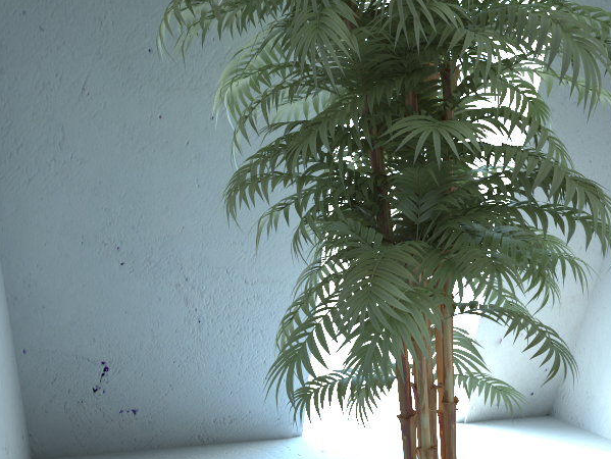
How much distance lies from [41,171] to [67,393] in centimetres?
100

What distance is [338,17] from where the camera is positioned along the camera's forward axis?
5.34 ft

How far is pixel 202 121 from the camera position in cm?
284

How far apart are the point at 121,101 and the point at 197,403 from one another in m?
1.38

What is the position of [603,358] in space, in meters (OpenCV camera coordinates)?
(1.14, 0.50, 3.57)

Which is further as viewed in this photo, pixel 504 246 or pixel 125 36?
pixel 125 36

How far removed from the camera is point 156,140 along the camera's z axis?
9.33 feet

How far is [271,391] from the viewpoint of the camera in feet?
11.9

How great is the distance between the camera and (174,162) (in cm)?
291

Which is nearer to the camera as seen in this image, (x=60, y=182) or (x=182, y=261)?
(x=60, y=182)

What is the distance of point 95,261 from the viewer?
3.07 metres

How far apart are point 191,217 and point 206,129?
1.13ft

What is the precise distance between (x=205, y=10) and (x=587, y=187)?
38.6 inches

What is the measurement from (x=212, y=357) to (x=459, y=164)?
165cm

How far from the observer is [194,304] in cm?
327

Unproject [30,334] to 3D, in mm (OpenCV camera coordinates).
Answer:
(-995, 378, 3205)

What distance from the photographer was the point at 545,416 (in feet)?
13.1

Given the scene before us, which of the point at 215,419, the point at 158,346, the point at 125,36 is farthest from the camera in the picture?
the point at 215,419

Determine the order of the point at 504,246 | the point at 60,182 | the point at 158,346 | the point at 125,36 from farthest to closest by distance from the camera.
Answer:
1. the point at 158,346
2. the point at 60,182
3. the point at 125,36
4. the point at 504,246

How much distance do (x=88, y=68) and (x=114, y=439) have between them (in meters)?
1.64

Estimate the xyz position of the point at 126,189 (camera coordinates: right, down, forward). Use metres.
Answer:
(-0.58, -0.13, 2.93)

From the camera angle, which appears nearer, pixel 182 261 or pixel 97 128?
pixel 97 128

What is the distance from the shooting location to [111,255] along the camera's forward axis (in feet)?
10.1
